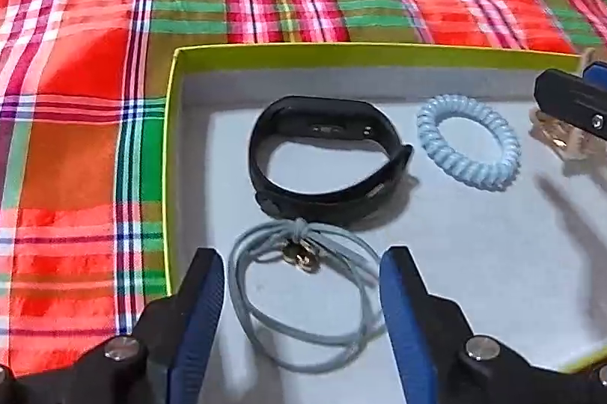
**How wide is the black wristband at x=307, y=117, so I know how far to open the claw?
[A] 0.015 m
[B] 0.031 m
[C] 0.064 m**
[C] 0.064 m

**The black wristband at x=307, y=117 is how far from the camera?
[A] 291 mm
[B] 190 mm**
[B] 190 mm

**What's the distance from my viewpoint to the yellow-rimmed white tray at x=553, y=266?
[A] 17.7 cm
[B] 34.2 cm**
[A] 17.7 cm

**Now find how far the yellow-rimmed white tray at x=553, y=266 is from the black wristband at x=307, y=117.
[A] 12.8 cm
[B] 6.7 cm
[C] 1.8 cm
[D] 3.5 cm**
[A] 12.8 cm

